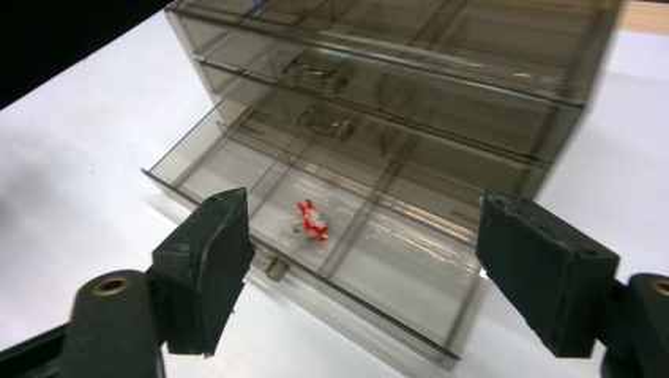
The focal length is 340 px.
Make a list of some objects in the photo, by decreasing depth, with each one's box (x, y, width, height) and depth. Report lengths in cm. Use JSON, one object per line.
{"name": "small red white toy", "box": [293, 200, 35, 41], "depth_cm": 20.5}
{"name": "clear plastic drawer organizer", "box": [148, 0, 472, 361], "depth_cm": 19.8}

